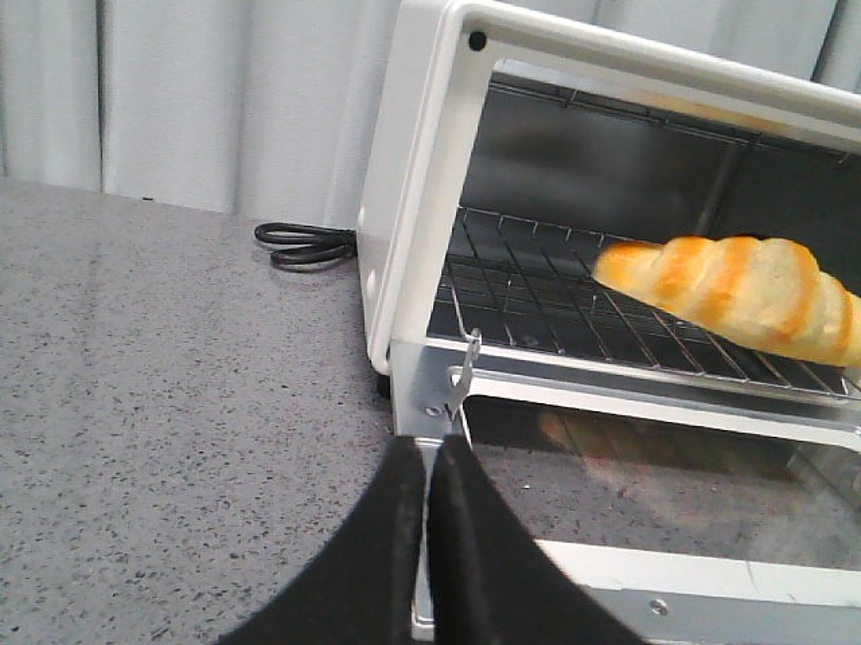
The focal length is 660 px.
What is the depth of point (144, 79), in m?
0.53
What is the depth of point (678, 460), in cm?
36.5
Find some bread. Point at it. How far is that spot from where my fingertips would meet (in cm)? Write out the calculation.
Where the fingertips would meet: pixel (429, 484), depth ≈ 11.6 cm
Bread: pixel (760, 294), depth ≈ 32.6 cm
Forward = object depth − fingertip depth = 32.6 − 11.6 = 21.0 cm
Right of the fingertips ≈ 16.1 cm
Down from the fingertips ≈ -3.3 cm
Distance = √(forward² + right² + down²) = √(21.0² + 16.1² + (-3.3)²) = 26.7 cm
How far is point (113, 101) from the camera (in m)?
0.53
